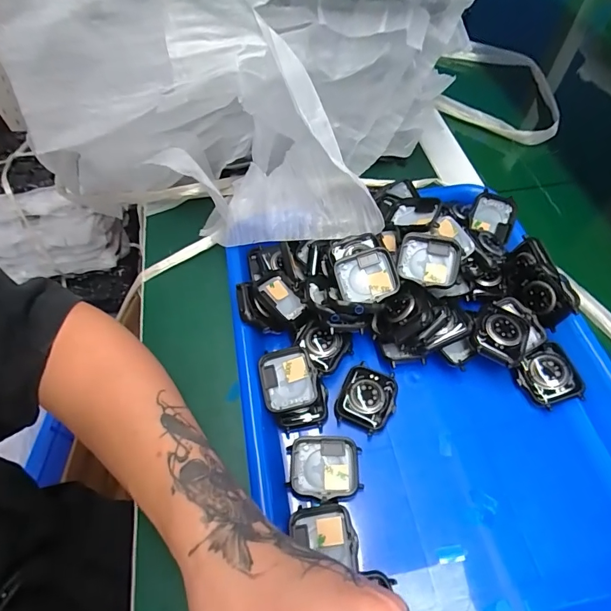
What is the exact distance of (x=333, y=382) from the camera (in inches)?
12.26

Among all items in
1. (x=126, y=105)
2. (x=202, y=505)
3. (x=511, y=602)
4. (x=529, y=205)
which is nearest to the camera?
(x=202, y=505)

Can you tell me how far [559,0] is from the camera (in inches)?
29.86

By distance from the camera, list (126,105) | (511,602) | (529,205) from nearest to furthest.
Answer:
1. (511,602)
2. (126,105)
3. (529,205)

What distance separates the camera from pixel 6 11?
291mm

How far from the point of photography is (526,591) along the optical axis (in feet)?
0.772

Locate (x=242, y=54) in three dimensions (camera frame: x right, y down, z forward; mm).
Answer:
(-41, -164, 270)

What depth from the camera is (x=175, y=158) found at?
13.08 inches

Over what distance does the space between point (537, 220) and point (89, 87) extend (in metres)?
1.796

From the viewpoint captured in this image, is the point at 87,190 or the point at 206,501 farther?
the point at 87,190

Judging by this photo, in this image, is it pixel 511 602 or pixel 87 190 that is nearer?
pixel 511 602

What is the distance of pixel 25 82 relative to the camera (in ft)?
1.010

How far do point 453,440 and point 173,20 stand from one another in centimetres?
33.2

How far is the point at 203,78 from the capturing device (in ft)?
0.890

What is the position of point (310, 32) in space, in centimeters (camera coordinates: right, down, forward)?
(0.4, -19.9, 30.2)

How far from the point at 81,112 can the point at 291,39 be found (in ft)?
0.550

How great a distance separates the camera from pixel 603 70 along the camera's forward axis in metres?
0.734

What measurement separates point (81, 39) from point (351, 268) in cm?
25.5

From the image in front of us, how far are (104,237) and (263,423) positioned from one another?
82.8cm

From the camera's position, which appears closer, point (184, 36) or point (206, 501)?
point (206, 501)

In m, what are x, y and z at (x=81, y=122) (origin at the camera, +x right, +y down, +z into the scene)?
(-0.171, -0.140, 0.317)

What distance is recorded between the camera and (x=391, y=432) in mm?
288

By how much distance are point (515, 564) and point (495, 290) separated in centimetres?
18.7
